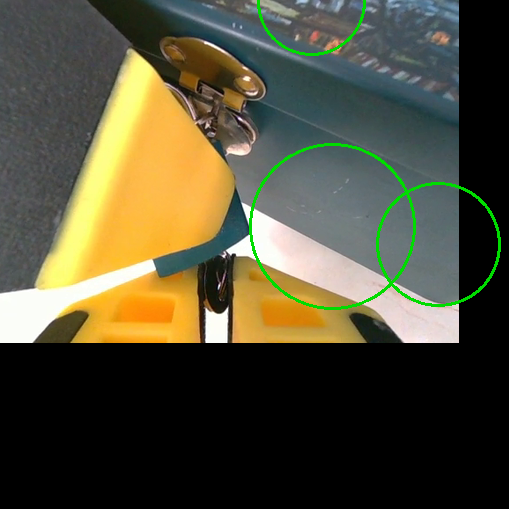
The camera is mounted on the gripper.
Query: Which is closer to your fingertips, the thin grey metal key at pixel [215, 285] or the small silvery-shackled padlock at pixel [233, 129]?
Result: The thin grey metal key
